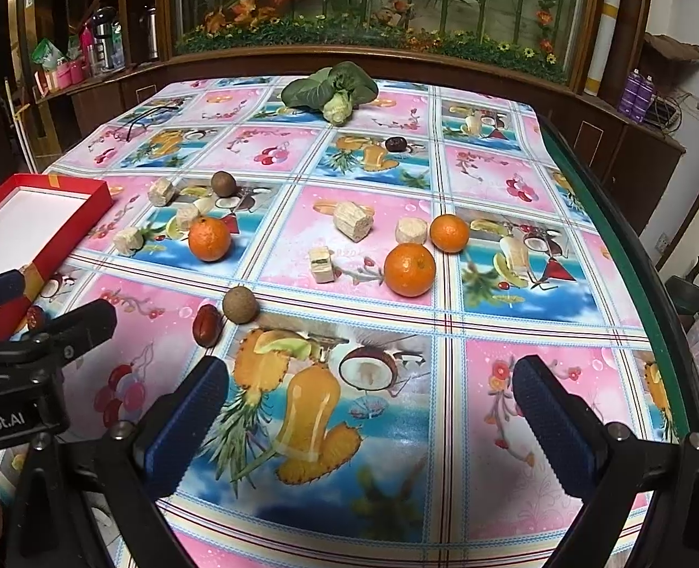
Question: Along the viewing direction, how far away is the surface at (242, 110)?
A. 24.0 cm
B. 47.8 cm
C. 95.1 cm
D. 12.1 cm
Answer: B

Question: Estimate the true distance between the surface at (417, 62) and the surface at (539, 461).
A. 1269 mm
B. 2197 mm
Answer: A

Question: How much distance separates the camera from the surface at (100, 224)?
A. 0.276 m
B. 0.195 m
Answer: A

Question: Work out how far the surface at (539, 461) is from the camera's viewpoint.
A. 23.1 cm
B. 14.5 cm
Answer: B

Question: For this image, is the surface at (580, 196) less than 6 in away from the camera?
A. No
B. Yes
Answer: A

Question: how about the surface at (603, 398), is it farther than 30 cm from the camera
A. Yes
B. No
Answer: B

